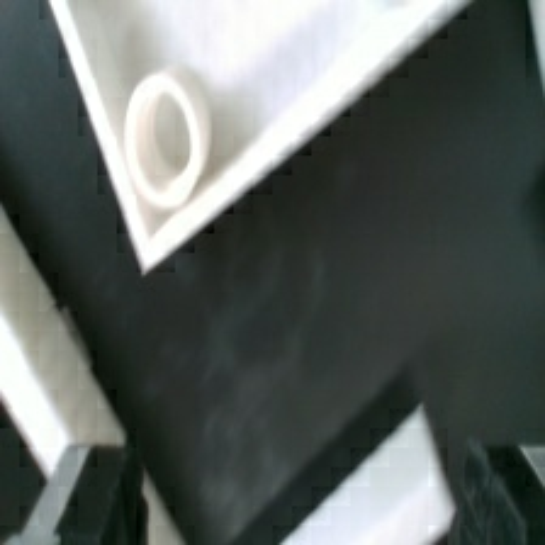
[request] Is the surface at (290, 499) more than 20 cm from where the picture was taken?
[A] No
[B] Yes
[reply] B
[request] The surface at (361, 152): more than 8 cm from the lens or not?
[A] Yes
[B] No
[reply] A
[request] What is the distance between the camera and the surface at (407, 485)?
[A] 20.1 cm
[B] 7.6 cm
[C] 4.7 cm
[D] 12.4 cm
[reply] A
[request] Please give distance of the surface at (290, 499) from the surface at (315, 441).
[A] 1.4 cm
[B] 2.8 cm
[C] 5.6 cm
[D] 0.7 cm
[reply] B
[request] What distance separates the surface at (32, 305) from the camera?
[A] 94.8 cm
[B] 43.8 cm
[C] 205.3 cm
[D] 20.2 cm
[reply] D
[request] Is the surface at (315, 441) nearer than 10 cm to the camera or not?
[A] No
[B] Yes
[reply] A
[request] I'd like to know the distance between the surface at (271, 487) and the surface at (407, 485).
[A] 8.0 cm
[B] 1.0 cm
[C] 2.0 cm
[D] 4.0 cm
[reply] A
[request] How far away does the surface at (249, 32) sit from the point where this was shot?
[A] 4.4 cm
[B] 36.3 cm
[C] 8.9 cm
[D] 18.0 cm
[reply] D
